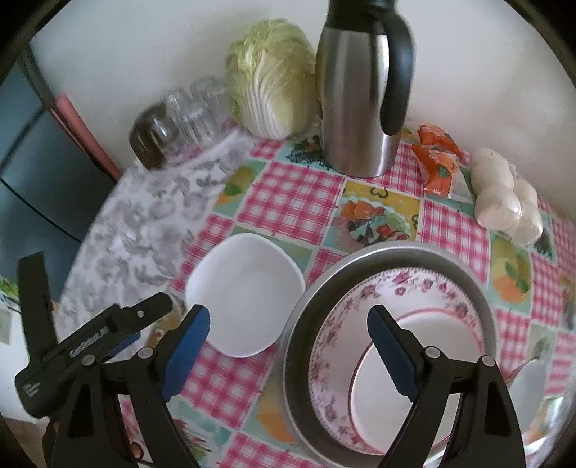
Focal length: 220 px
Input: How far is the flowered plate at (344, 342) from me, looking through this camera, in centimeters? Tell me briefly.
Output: The camera sees the flowered plate at (344, 342) at a depth of 18.8 centimeters.
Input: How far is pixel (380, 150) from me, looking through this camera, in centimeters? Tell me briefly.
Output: The camera sees pixel (380, 150) at a depth of 26.0 centimeters.
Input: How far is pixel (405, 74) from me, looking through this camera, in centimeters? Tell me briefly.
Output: The camera sees pixel (405, 74) at a depth of 12.0 centimeters.
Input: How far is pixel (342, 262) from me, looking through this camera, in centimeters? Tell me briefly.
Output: The camera sees pixel (342, 262) at a depth of 19.3 centimeters.
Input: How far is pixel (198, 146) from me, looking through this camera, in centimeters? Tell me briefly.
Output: The camera sees pixel (198, 146) at a depth of 37.4 centimeters.
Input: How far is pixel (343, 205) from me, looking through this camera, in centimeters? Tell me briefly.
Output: The camera sees pixel (343, 205) at a depth of 28.7 centimeters.
